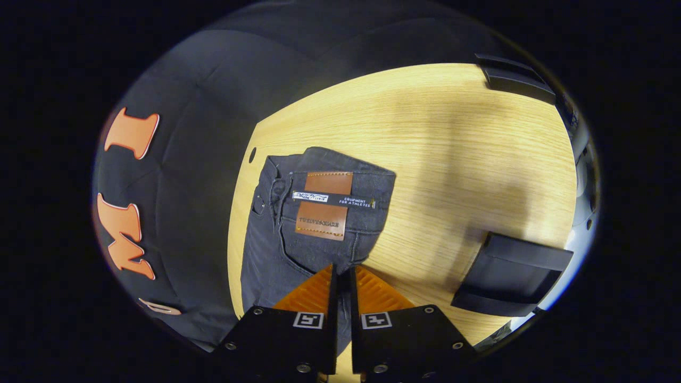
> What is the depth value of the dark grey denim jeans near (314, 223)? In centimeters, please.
Roughly 16.8 centimeters from the viewpoint.
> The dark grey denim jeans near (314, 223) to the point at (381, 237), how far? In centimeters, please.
About 6.8 centimeters apart.
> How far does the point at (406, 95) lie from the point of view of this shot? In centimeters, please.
Maybe 13.6 centimeters.
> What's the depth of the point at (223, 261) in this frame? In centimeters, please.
The point at (223, 261) sits about 56.2 centimeters away.
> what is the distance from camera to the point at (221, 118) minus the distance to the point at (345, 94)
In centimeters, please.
25.3 centimeters more distance.
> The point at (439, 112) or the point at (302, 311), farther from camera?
The point at (439, 112) is more distant.
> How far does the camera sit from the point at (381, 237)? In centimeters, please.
13.8 centimeters, roughly.
